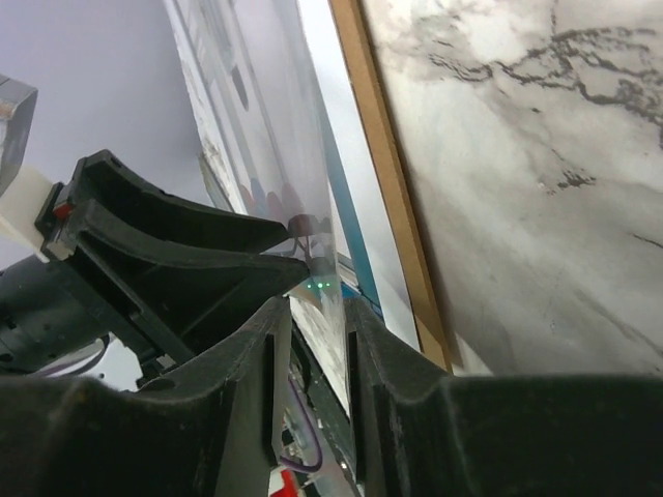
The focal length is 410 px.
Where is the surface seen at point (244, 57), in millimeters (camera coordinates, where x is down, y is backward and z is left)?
(-113, -236, 52)

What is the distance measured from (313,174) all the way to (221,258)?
64mm

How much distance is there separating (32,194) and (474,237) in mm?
189

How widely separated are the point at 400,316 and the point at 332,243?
0.196ft

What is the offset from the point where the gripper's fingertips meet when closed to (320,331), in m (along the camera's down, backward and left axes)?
(0.043, -0.166, 0.005)

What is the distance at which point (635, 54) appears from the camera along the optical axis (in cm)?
6.3

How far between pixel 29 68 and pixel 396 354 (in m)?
0.558

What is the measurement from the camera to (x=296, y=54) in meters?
0.168

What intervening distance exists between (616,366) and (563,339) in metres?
0.013

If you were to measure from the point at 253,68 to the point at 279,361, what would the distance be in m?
0.179

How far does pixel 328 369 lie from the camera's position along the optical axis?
334mm

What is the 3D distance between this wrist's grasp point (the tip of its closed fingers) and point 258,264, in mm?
80

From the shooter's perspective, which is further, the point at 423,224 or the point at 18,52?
the point at 18,52

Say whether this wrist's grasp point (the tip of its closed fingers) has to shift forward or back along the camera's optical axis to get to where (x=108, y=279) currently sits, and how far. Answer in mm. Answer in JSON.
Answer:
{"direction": "forward", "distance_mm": 43}

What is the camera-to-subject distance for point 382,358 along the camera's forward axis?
0.281 ft

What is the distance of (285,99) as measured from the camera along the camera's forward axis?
0.199 meters

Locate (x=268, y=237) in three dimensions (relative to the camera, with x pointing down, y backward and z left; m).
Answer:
(-0.009, -0.273, 0.044)

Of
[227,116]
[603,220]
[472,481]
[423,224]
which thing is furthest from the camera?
[227,116]

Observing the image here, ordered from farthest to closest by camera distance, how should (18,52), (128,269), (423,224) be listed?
1. (18,52)
2. (128,269)
3. (423,224)

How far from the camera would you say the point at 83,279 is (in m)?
0.180

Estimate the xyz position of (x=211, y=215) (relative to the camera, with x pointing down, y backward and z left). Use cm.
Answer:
(-2.1, -25.1, 7.6)

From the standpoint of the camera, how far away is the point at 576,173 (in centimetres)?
7.9

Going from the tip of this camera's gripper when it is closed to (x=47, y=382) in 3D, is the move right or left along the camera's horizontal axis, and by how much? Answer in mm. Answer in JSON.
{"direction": "left", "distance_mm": 18}

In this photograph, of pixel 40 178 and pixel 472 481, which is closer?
pixel 472 481

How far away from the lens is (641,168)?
0.223 feet

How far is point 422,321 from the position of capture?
15.0 centimetres

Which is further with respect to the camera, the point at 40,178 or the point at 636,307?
the point at 40,178
